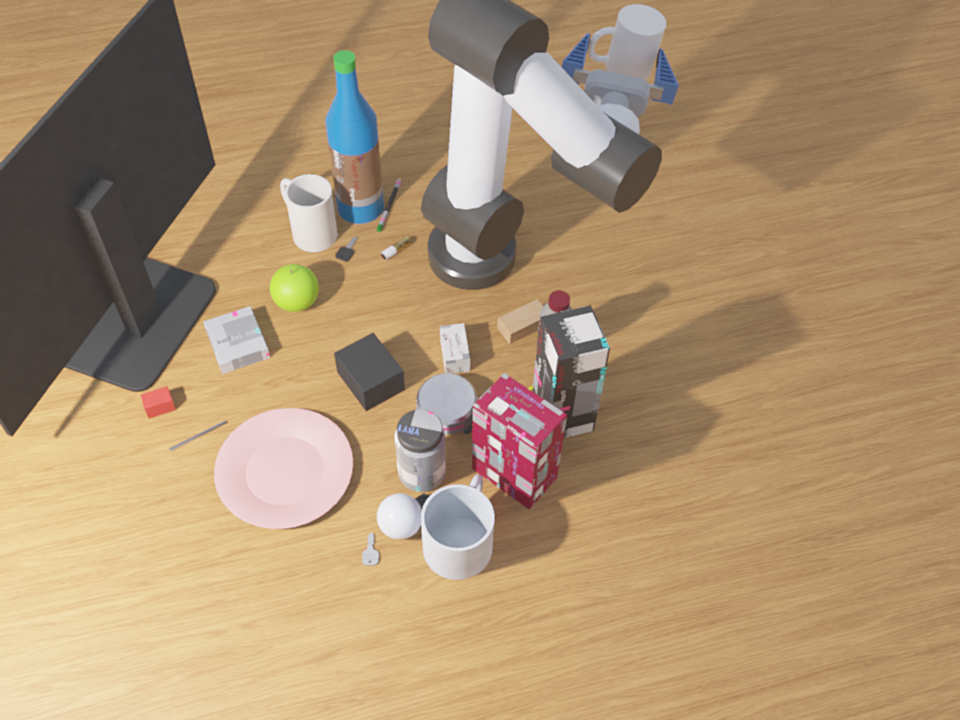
Input: Estimate how far from the lens the bottle at (354,147) is. [centimeters] Leave out the unit.
Output: 159
Input: I need to know if the box at (517,440) is closer than 300 cm to the camera. Reply YES or NO.
Output: YES
Input: Of the block at (157,402) and point (389,4), which is a longer way from the camera?
Output: point (389,4)
Input: Point (614,181) — depth in centimeters? Leave out the unit.
Output: 143
